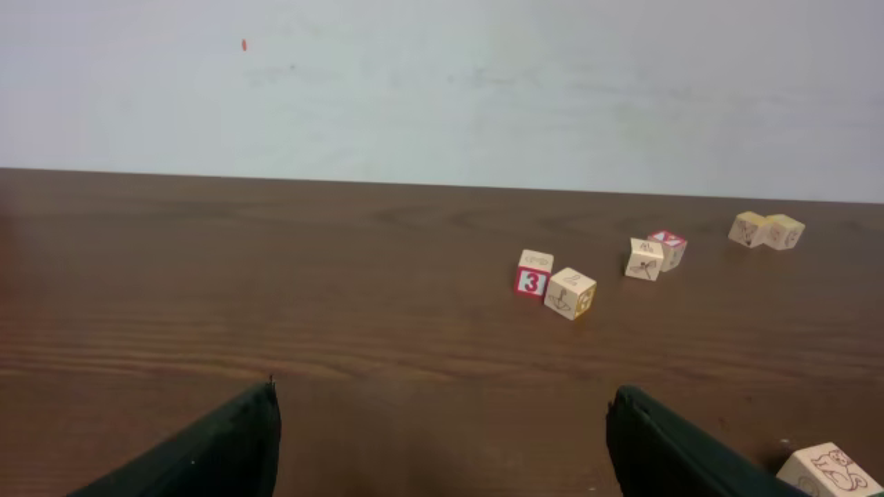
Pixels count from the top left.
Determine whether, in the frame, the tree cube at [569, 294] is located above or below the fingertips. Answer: above
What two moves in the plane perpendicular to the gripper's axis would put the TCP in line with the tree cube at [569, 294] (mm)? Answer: right 106 millimetres, then down 128 millimetres
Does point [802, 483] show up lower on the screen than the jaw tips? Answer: yes
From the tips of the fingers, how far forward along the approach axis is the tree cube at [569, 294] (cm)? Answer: 25.3 centimetres
